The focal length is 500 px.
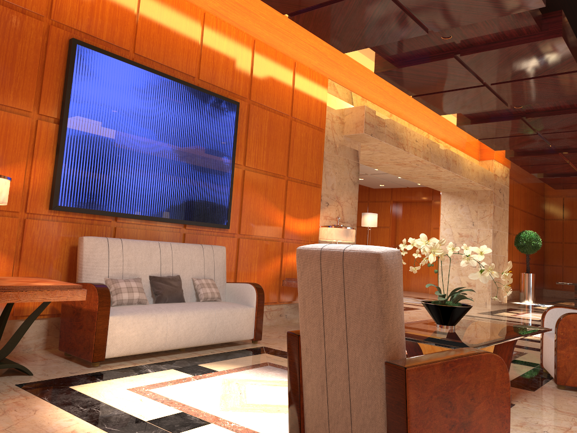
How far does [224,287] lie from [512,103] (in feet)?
16.4

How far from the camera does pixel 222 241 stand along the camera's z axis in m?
5.55

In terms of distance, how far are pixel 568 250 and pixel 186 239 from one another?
16.0 m

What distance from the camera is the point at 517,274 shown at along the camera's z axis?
14.8 meters

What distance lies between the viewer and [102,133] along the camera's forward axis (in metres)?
4.39

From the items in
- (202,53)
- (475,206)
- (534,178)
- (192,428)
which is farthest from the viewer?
(534,178)

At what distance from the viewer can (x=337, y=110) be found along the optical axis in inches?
295

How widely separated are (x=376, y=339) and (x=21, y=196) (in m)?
3.26

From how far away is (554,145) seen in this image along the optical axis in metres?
9.52

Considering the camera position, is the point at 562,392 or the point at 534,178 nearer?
the point at 562,392

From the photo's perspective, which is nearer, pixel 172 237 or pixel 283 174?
pixel 172 237

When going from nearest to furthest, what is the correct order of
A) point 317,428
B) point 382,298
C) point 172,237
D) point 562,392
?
1. point 382,298
2. point 317,428
3. point 562,392
4. point 172,237

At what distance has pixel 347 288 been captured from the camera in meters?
1.88

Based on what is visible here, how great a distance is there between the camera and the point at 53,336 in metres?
4.12

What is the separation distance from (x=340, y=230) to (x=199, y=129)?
6.88 ft

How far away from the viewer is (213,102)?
5419 millimetres

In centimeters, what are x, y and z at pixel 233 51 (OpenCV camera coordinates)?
(-63, -167, 574)

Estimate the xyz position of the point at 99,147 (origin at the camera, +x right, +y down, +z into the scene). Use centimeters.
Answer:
(-165, -43, 437)

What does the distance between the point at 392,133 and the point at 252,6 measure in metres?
3.21

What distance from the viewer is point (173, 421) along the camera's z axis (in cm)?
262

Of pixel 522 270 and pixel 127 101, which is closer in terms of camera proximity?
pixel 127 101

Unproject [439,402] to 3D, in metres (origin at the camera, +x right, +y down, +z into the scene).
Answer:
(0.52, 0.70, 1.70)

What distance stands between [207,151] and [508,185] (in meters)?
10.2
